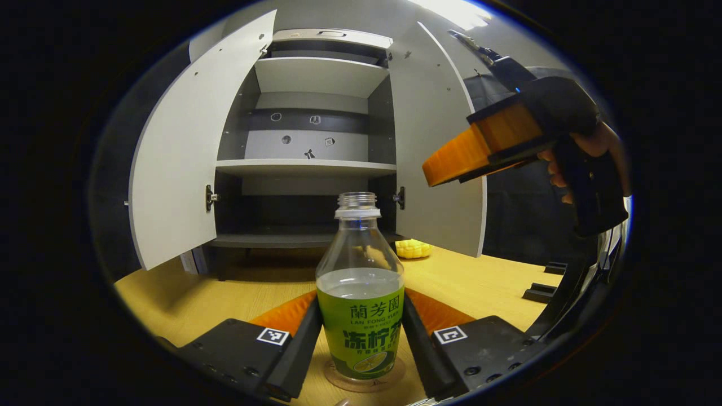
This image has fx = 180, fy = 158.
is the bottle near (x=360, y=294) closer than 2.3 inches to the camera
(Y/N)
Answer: N.
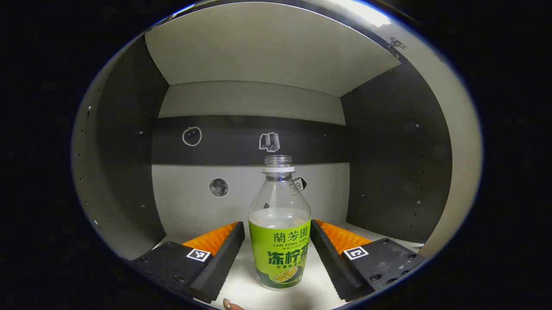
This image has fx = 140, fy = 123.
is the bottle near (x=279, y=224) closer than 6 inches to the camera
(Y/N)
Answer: Y.
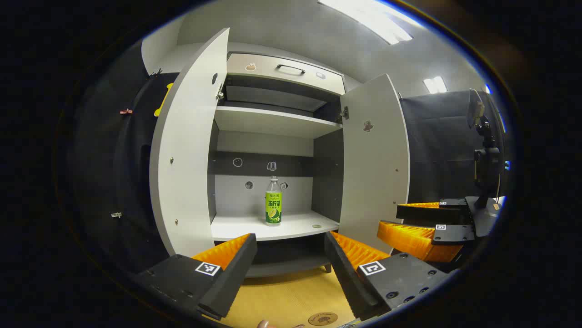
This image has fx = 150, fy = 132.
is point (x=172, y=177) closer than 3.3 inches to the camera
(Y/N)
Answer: N.
